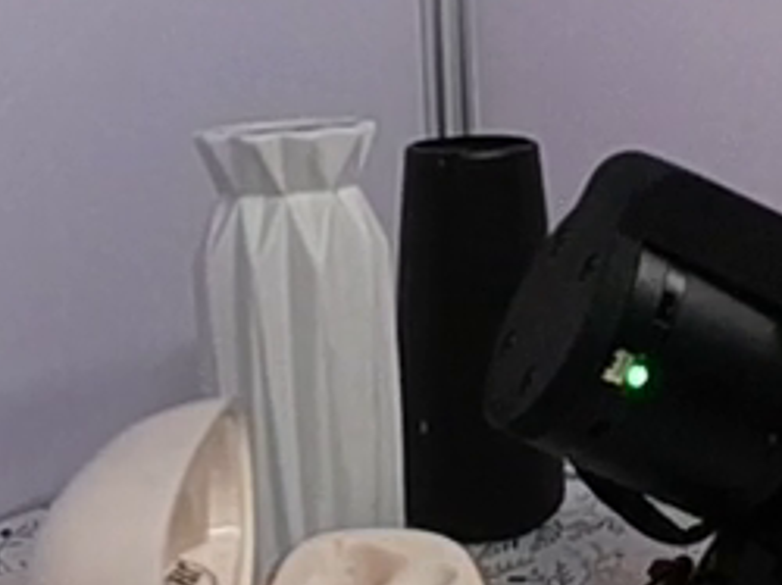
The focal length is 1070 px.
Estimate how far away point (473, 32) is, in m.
0.887
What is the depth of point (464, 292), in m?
0.549
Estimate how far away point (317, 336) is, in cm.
39.6
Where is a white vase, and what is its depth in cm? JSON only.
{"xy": [295, 270], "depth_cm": 39.4}
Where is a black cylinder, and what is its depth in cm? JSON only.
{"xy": [473, 208], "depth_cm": 54.0}
